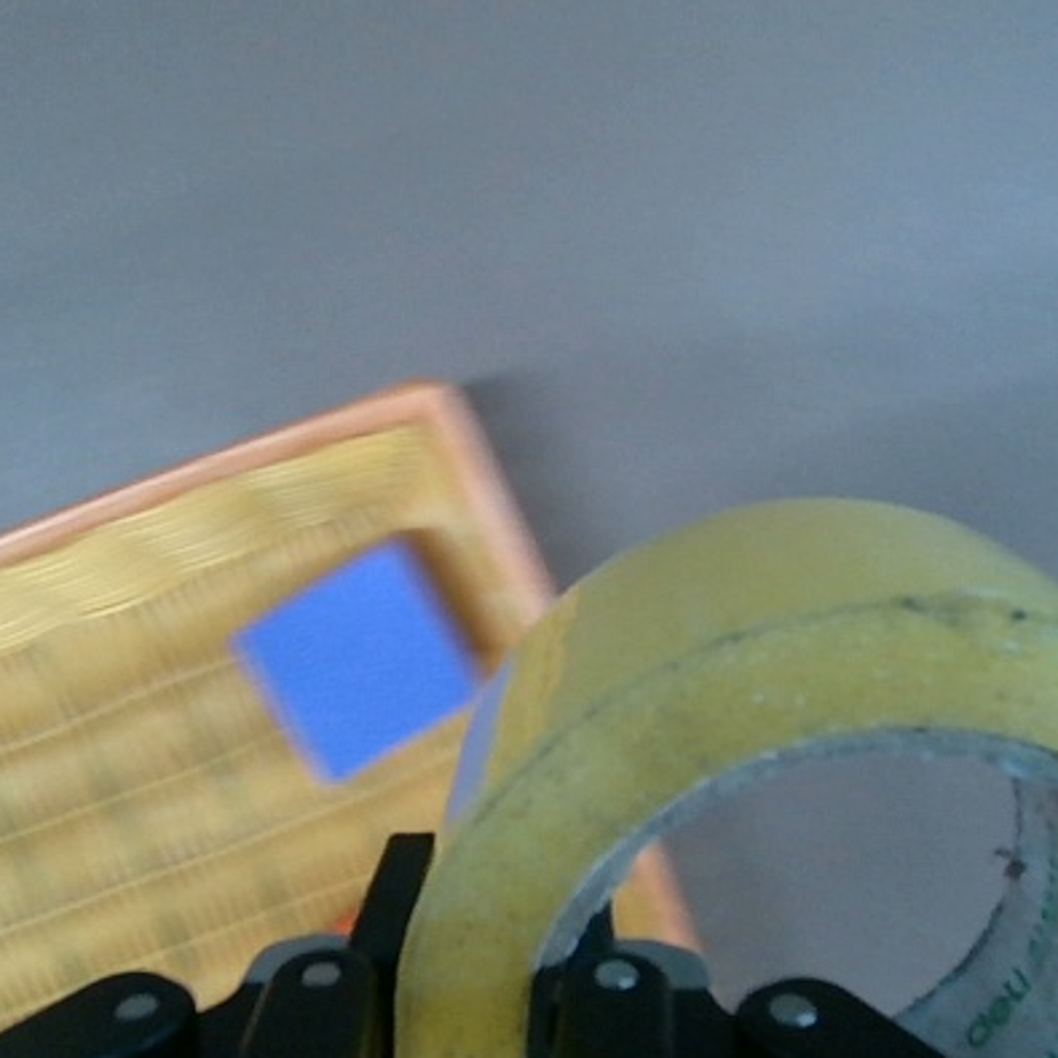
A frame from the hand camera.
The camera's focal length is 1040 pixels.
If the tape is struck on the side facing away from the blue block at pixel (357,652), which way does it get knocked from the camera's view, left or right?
Left.
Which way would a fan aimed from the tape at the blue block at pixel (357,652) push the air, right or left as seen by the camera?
Left.
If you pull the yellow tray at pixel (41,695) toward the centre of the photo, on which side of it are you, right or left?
Right.
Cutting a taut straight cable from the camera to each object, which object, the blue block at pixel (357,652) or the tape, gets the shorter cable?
The tape.
